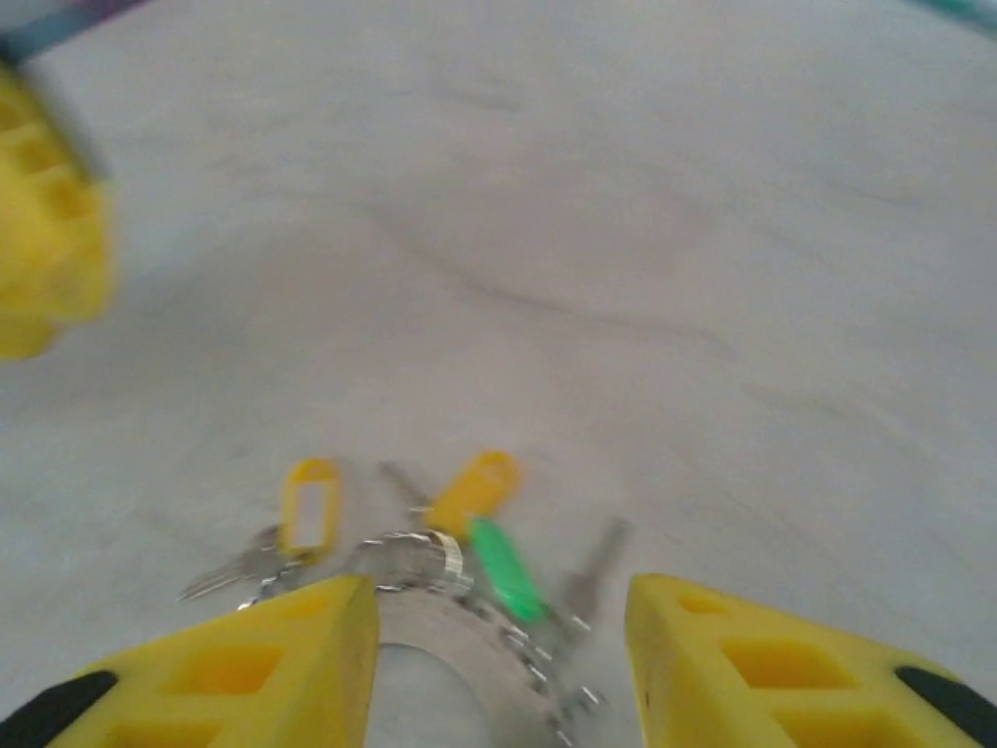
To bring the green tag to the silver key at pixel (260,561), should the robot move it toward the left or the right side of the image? left
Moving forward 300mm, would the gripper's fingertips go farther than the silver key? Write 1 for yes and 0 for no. 1
